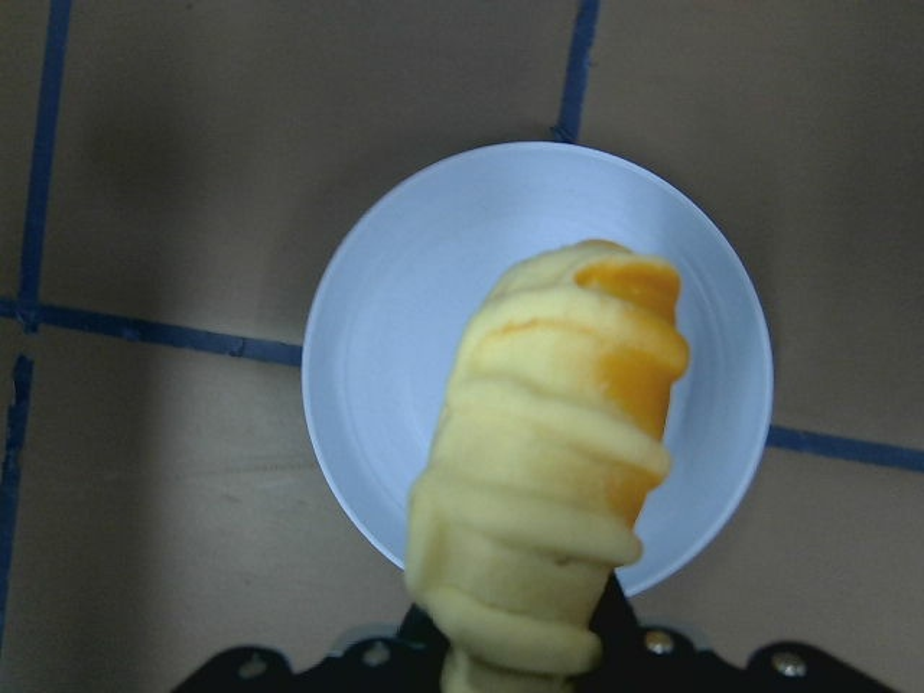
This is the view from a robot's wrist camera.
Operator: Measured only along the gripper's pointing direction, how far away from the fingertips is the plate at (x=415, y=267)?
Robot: About 143 millimeters.
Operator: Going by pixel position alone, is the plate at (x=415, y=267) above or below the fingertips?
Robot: The plate at (x=415, y=267) appears above the fingertips in the frame.
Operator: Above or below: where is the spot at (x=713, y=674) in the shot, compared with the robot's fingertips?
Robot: The spot at (x=713, y=674) appears below the robot's fingertips in the shot.
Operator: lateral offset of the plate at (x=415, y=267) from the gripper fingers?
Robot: From here, 35 millimeters left.
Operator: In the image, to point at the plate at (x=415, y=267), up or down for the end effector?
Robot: Shift up.
